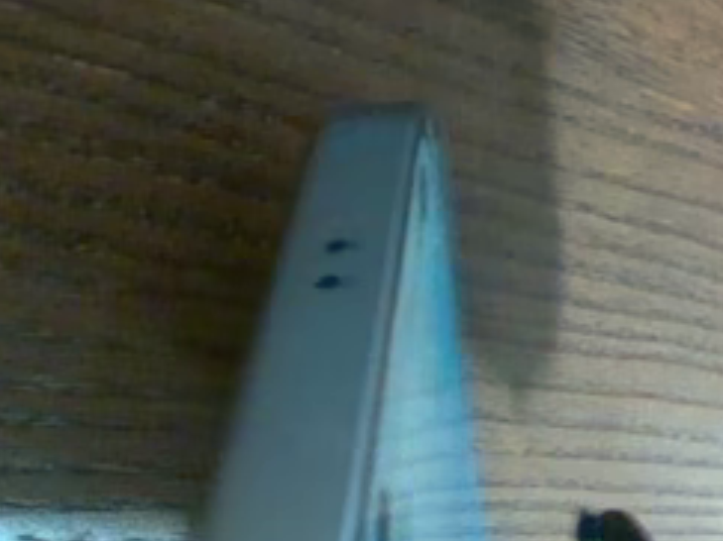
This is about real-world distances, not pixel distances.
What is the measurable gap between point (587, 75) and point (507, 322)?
0.03 meters

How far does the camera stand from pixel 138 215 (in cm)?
7.4

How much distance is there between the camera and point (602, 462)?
11.8 cm

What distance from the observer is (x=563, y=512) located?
0.395ft

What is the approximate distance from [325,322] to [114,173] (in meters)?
0.02

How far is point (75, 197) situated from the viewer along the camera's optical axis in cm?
7.2

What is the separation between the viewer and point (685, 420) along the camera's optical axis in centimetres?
12.2

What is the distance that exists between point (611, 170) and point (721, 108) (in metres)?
0.01

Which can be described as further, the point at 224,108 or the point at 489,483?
the point at 489,483

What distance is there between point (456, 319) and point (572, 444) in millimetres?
30

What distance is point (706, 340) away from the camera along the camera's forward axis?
11.5 cm

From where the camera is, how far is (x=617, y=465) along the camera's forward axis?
0.395 feet

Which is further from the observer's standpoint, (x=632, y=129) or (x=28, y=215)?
(x=632, y=129)

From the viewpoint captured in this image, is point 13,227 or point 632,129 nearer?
point 13,227

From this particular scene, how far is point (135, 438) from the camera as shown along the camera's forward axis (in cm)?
8.5

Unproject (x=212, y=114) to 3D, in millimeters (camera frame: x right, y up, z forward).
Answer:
(-11, 12, 72)

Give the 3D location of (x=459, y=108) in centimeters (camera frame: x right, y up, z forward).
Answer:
(0.9, 1.4, 8.2)

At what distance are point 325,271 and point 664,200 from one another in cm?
5.0

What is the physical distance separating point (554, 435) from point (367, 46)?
0.183 feet

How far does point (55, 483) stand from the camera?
83mm

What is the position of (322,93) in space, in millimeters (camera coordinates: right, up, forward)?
(-3, 14, 76)
